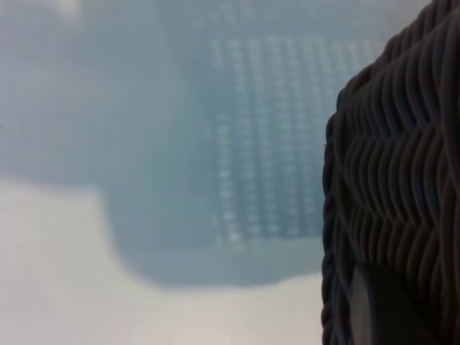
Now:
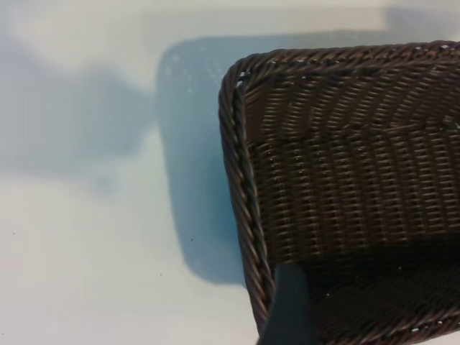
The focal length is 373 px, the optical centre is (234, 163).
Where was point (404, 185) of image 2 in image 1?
out of view
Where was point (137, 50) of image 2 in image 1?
out of view
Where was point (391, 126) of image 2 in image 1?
out of view
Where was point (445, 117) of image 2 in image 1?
out of view
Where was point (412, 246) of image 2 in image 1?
out of view
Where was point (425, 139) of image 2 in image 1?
out of view
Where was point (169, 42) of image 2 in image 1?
out of view
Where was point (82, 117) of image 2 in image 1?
out of view
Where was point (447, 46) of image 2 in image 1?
out of view
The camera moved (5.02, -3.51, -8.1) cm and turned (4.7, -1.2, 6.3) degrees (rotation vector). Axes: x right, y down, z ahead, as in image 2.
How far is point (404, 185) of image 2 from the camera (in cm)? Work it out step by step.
In image 1: out of view, so can't triangulate
Estimated depth ≈ 34.0 cm
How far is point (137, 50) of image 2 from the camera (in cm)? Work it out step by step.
In image 1: out of view, so can't triangulate
Estimated depth ≈ 31.1 cm
